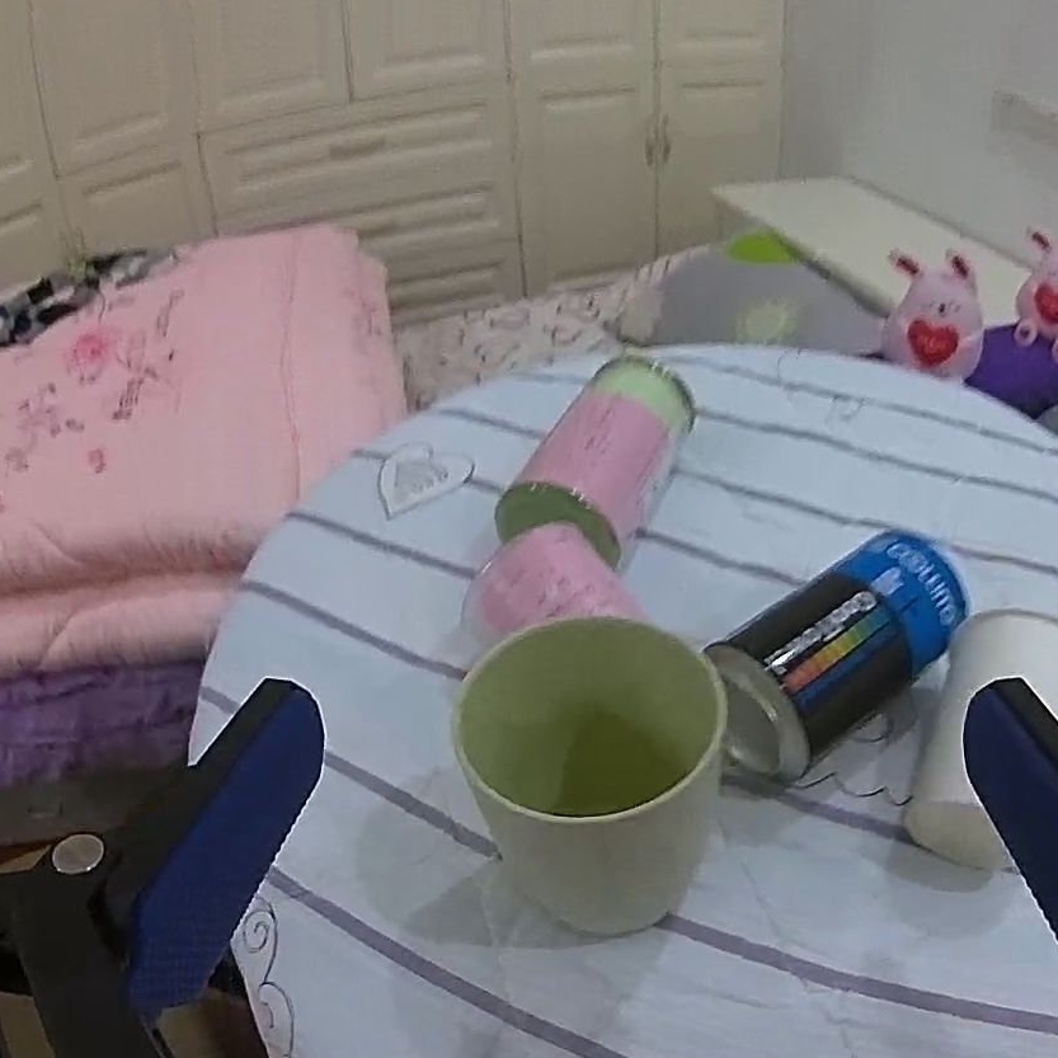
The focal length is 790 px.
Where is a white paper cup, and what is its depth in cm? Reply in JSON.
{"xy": [1033, 648], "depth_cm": 26.4}
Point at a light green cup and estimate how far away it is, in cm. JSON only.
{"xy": [588, 728], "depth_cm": 25.7}
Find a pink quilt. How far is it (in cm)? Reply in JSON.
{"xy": [66, 499], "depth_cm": 68.6}
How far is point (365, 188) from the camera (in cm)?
177.6
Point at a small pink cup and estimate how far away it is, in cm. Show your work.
Position in the image: (545, 574)
Opposite edges: (470, 590), (609, 569)
Apparent size = sqrt((609 - 470)^2 + (590 - 569)^2) = 141 px
Actual size: about 6.0 cm
Depth = focal length * actual size / apparent size = 790 * 6.0 / 141 = 33.6 cm
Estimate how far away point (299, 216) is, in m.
1.742
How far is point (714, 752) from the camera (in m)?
0.202
